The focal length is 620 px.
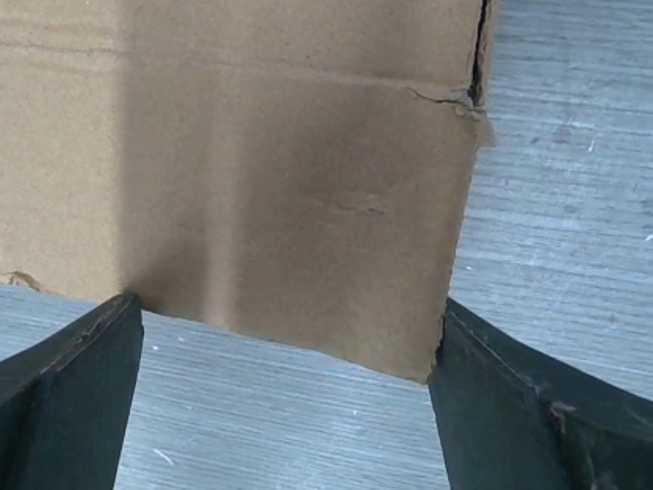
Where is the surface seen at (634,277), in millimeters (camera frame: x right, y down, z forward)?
(96, 10, 199)

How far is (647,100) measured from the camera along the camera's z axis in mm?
180

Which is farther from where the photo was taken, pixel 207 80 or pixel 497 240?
pixel 497 240

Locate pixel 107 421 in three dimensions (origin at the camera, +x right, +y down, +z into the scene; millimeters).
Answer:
(-44, 35, 120)

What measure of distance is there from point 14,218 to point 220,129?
56 millimetres

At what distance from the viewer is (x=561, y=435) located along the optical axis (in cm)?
7.6

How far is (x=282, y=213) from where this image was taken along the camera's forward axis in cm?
12.9

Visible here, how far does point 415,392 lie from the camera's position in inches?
8.79

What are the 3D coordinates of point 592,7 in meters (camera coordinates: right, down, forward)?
(0.074, -0.066, 0.174)

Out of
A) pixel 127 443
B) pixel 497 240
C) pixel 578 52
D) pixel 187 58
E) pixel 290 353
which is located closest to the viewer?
pixel 187 58

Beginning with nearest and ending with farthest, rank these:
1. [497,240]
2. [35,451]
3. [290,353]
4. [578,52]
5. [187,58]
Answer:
[35,451] → [187,58] → [578,52] → [497,240] → [290,353]

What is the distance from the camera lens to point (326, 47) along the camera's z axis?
0.117m

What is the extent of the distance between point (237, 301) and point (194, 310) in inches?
0.42

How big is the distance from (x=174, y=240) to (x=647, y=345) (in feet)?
0.518

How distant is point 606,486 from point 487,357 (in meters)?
0.038

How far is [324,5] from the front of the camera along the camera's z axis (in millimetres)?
115

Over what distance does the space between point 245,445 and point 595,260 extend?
0.474 ft

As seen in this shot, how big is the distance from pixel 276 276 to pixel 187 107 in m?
0.040

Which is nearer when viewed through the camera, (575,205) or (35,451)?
(35,451)

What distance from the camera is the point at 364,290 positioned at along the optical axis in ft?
0.431

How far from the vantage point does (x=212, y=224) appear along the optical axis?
0.434ft

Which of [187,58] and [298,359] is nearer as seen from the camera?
[187,58]

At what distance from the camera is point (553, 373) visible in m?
0.096
